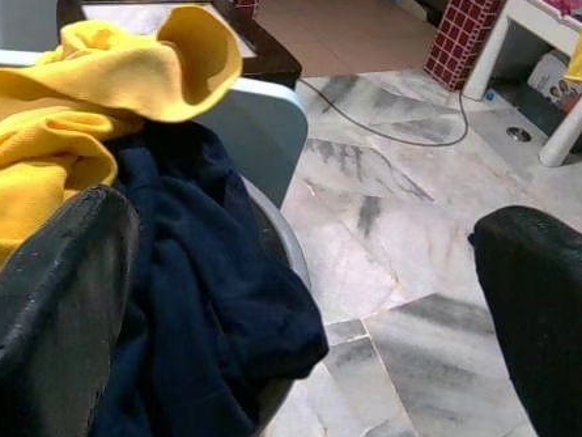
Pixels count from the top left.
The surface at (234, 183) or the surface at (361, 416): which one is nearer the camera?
surface at (234, 183)
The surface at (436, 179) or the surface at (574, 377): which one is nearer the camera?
surface at (574, 377)
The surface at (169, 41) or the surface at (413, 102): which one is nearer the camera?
surface at (169, 41)
